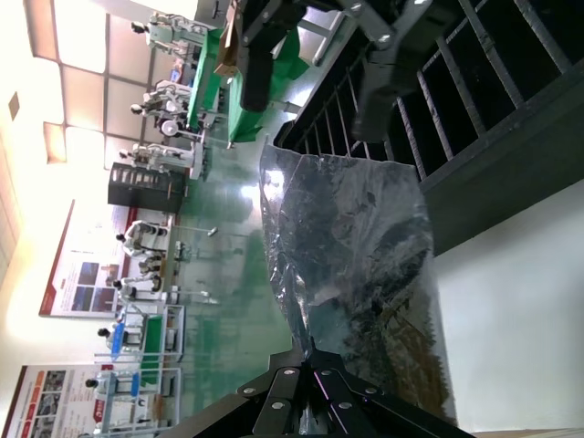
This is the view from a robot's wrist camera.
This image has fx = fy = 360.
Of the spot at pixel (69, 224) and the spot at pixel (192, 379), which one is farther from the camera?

the spot at pixel (69, 224)

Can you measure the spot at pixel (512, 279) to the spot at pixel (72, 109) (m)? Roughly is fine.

approximately 8.7 m

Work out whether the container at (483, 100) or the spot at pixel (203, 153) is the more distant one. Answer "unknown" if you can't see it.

the spot at pixel (203, 153)

